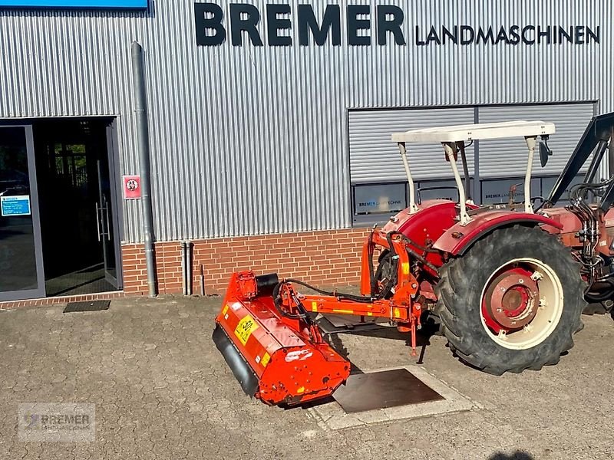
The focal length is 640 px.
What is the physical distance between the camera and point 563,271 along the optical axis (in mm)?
5875

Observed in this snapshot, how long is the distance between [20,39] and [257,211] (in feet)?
12.6

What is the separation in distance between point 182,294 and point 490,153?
5.17 meters

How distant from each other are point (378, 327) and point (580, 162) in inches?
130

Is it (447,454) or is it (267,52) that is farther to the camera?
(267,52)

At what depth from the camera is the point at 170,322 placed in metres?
7.86

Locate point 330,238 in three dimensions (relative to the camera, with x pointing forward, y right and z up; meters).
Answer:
(9.57, 0.35, -0.12)

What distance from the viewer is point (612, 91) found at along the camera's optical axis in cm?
1041

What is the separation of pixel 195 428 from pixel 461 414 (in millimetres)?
2036

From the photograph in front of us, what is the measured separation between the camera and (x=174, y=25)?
880cm

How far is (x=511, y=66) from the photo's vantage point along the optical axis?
9.98 m

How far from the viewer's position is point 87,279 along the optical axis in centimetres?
1018

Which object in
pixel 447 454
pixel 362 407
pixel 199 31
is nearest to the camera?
pixel 447 454

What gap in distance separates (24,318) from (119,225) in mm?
1735

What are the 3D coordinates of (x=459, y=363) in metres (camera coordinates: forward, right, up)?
(6.12, 1.45, -1.27)

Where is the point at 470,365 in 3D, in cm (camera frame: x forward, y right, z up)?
(588, 149, -124)

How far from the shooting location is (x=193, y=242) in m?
9.05

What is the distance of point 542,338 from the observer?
19.2 feet

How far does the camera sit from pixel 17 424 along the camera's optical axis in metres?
5.02

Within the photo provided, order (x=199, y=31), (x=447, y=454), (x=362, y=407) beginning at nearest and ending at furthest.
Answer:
(x=447, y=454)
(x=362, y=407)
(x=199, y=31)

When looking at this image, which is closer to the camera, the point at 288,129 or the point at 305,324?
the point at 305,324

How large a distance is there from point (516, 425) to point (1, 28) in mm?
7702
